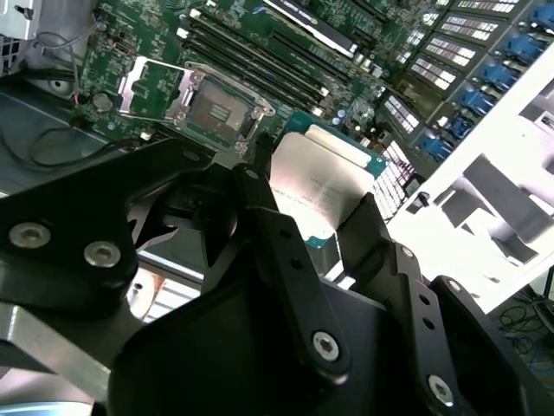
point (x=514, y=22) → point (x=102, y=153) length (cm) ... 35.7
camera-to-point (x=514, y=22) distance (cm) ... 22.4
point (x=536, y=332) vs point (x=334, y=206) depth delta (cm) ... 164.0
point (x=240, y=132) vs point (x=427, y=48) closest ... point (x=427, y=48)
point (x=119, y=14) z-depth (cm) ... 31.8
